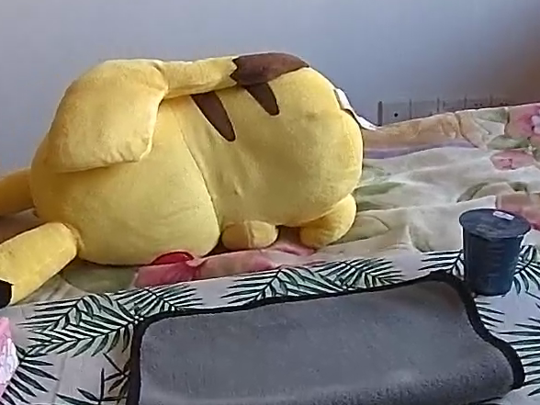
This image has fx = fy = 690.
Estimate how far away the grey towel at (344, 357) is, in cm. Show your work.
Real size ≈ 29.0 cm
Edges: (129, 390), (493, 335)
Size in pixels = √((493 − 129)² + (390 − 335)²) = 368 px
Distance from the camera = focal length × real size ÷ size in pixels = 690 × 29.0 ÷ 368 = 54.4 cm
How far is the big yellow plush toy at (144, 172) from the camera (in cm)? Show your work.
Real size ≈ 22.0 cm
Edges: (122, 60), (160, 254)
Size in pixels = √((160 − 122)² + (254 − 60)²) = 198 px
Distance from the camera = focal length × real size ÷ size in pixels = 690 × 22.0 ÷ 198 = 76.7 cm
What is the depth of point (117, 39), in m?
1.610
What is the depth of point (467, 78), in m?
1.809
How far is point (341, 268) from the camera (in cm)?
68.7
